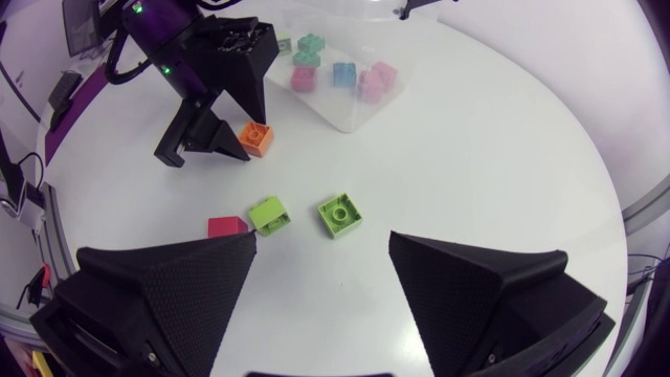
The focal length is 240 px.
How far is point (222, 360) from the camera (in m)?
0.167
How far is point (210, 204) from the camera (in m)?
0.246
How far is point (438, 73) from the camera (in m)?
0.347
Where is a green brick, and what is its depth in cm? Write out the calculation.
Location: (340, 215)
Opposite edges: (324, 224), (354, 207)
Apparent size = √((354 - 324)² + (224 - 207)²) = 34 px
Real size ≈ 3.3 cm
Depth = focal length × real size / apparent size = 240 × 3.3 / 34 = 23.3 cm
